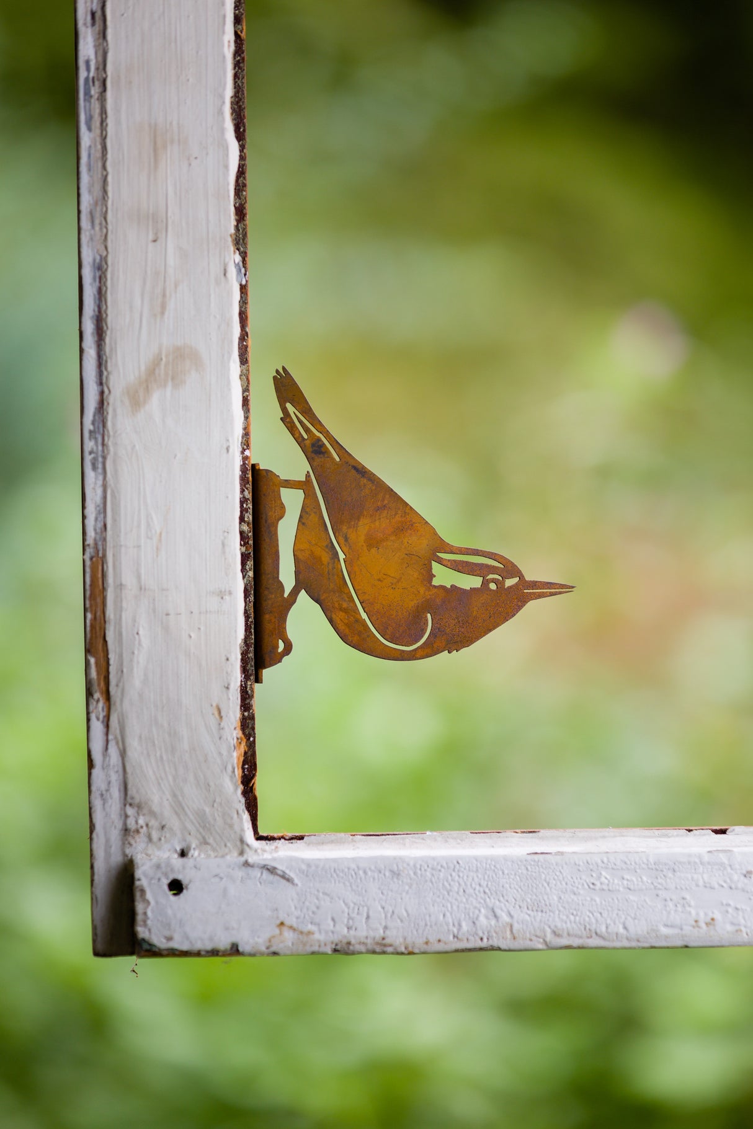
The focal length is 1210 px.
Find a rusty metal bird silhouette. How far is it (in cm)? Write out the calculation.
Pixel: (369, 558)
Opposite edges: (252, 481), (484, 635)
Apparent size = sqrt((484 - 252)^2 + (635 - 481)^2) = 278 px
Physical size ≈ 11.2 cm
Depth = focal length * physical size / apparent size = 1210 * 11.2 / 278 = 48.7 cm
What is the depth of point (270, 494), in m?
0.48
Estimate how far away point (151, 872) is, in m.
0.46
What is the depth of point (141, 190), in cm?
46.6
